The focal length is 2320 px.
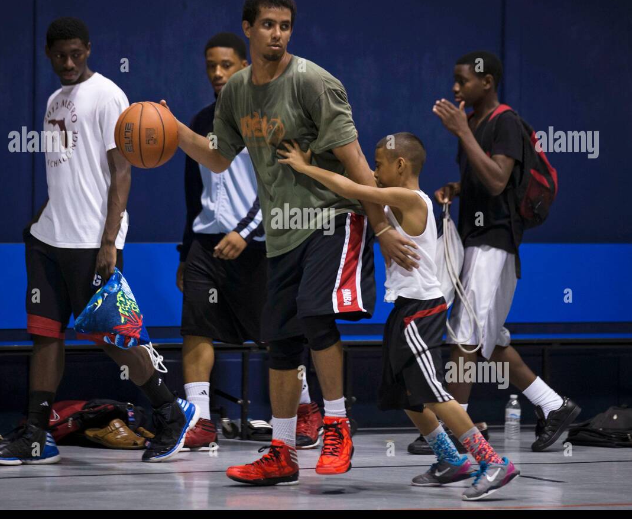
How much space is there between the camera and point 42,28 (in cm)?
1440

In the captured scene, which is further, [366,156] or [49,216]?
[366,156]

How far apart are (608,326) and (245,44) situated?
4.26m

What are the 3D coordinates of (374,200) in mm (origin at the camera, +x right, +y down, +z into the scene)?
(225, -228, 8907)

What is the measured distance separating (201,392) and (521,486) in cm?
278

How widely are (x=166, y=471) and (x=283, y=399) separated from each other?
112 cm

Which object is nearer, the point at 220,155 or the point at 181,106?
the point at 220,155

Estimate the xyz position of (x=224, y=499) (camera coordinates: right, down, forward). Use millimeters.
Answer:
(-342, 898, 8659)

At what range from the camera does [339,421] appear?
9207 millimetres

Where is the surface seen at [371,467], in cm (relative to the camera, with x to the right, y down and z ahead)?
(25, 95, 1061)

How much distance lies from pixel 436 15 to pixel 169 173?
2.22m

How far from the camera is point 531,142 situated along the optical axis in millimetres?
12183

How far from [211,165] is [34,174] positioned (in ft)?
16.1

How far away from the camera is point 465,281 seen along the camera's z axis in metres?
12.1

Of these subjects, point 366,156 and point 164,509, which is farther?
point 366,156

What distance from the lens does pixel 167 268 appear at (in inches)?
569

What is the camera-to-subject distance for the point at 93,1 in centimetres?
1464

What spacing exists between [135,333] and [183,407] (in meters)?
0.81

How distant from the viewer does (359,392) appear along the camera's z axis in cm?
1448

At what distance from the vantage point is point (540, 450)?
12.0m

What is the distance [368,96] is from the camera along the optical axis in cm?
1563
